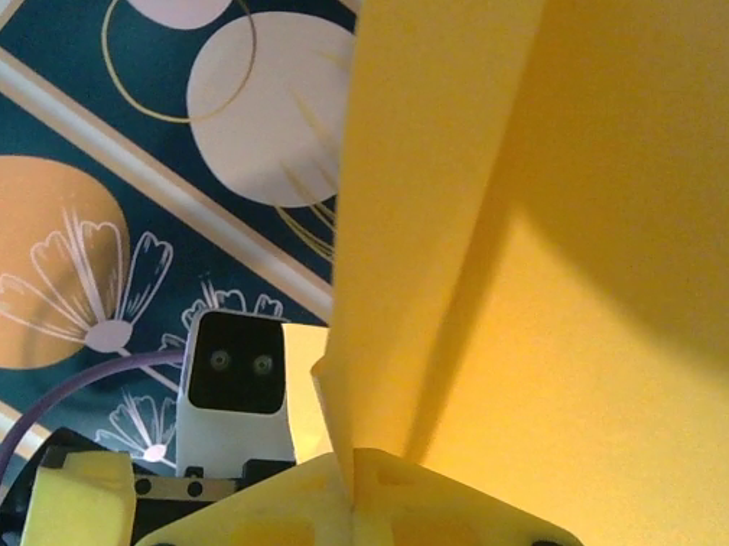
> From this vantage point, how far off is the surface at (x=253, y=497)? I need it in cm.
Looks like 7.4 cm.
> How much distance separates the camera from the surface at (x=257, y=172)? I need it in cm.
That's 72.1 cm.
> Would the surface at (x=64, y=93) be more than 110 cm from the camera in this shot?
No
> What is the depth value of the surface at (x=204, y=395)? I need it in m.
Close to 0.233 m.
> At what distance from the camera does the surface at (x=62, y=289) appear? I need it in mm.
That's 628 mm.
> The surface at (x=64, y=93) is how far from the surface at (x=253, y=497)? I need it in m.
Looks like 0.643 m.
